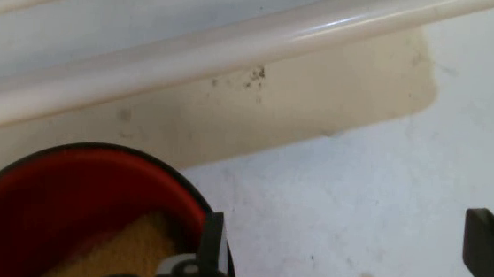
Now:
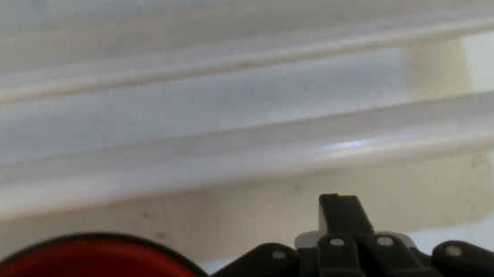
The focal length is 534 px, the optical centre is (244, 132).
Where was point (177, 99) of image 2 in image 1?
[142, 27]
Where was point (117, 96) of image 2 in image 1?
[87, 28]
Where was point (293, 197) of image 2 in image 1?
[254, 106]
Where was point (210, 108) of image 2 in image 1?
[173, 33]
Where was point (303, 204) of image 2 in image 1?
[263, 112]
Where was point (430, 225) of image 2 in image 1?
[377, 119]
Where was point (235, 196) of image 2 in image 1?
[202, 110]
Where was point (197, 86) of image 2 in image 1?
[160, 13]
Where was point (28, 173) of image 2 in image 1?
[4, 86]
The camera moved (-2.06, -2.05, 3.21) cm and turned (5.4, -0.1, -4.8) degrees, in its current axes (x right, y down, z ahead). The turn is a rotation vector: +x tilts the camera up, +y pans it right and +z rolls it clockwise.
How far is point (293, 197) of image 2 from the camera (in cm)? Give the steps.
Match in image 1: (254, 106)
Lens distortion: small
With the camera's turn undone = (254, 106) rotated by (-5.4, 0.1, 4.8) degrees = (255, 157)
Disparity in y = 157 - 197 = -40 px
Pixels from centre = 157 - 132 = 25 px
Depth = (focal length * move down - pixels from centre * move ahead) / disparity = (534 * (-2.05) - 25 * 3.21) / (-40) = (-1094.7 - 80.25) / (-40) = -1174.95 / (-40) = 29.4 cm
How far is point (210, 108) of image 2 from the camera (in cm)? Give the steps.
Match in image 1: (173, 33)
Lens distortion: small
With the camera's turn undone = (173, 33) rotated by (-5.4, 0.1, 4.8) degrees = (181, 79)
Disparity in x = 181 - 210 = -29 px
Pixels from centre = 181 - 244 = -63 px
Depth = (focal length * move right - pixels from centre * move ahead) / disparity = (534 * (-2.06) - (-63) * 3.21) / (-29) = (-1100.04 - (-202.23)) / (-29) = -897.81 / (-29) = 31.0 cm
